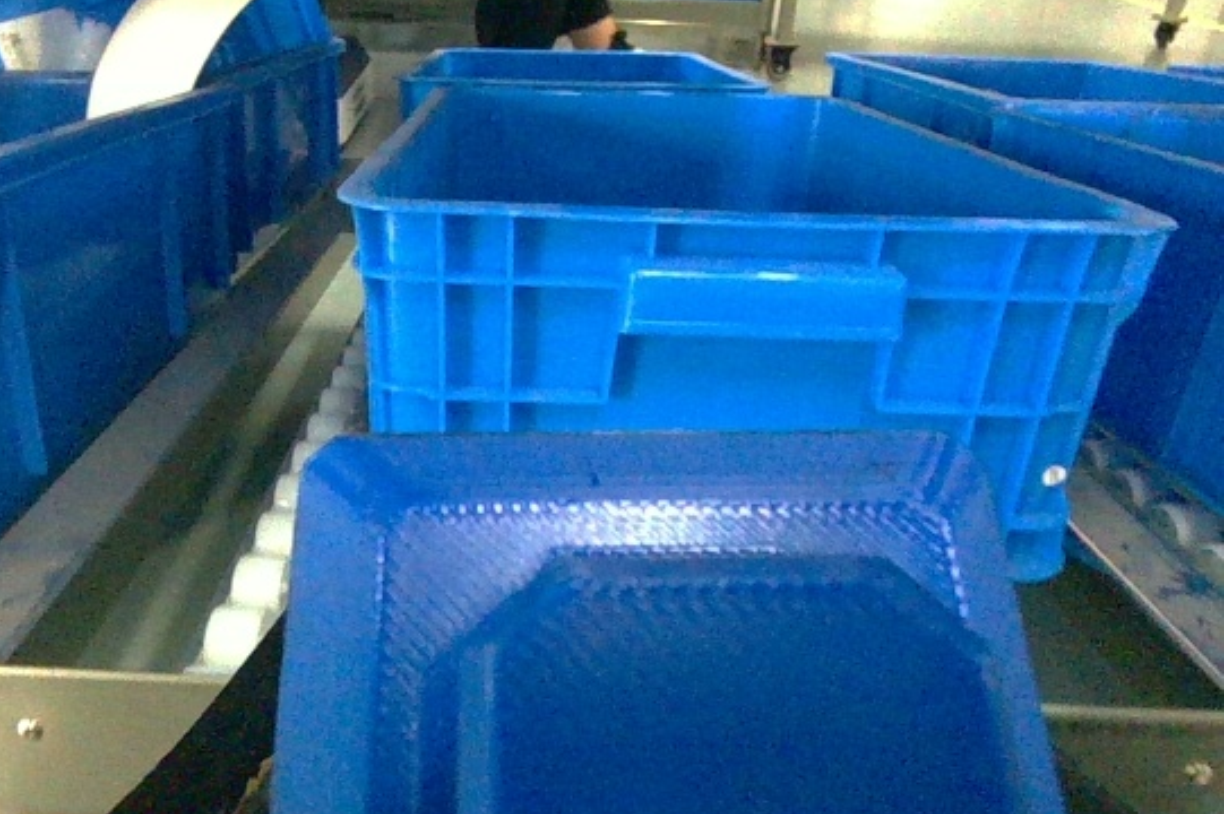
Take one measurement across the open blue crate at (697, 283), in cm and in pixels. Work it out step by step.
Real size ≈ 31.0 cm
Edges: (343, 201), (1099, 376)
Size in pixels = √((1099 − 343)² + (376 − 201)²) = 776 px
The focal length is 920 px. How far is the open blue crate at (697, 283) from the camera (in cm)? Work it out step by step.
Distance from the camera = focal length × real size / size in pixels = 920 × 31.0 / 776 = 36.8 cm
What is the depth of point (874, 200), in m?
0.617
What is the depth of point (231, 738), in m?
0.075
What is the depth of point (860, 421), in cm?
37.3
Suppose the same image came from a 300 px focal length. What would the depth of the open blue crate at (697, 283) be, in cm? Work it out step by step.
Distance from the camera = focal length × real size / size in pixels = 300 × 31.0 / 776 = 12.0 cm
